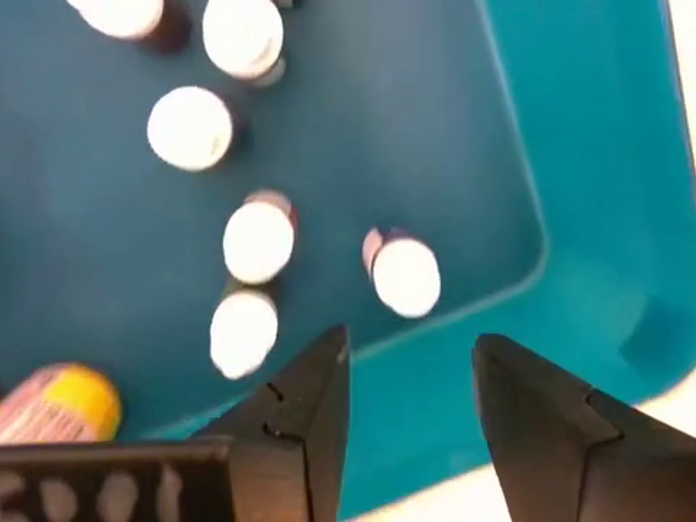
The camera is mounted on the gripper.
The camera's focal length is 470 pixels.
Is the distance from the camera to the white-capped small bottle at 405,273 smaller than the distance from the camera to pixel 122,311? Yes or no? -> Yes
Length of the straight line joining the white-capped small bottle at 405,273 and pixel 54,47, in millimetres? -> 120 millimetres
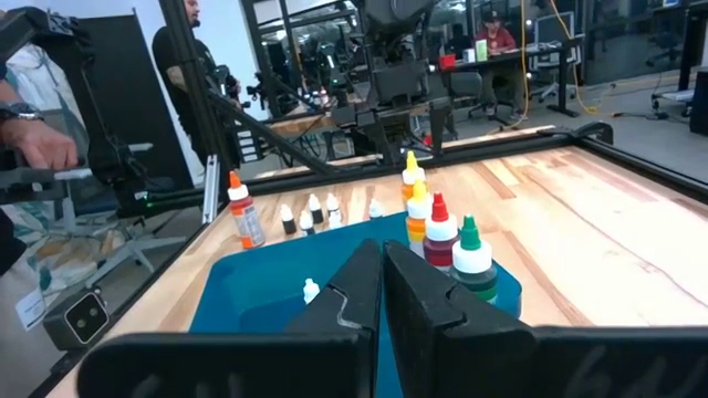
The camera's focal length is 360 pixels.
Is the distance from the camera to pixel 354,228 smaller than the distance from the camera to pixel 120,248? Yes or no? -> Yes
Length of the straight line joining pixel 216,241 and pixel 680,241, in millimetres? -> 618 millimetres
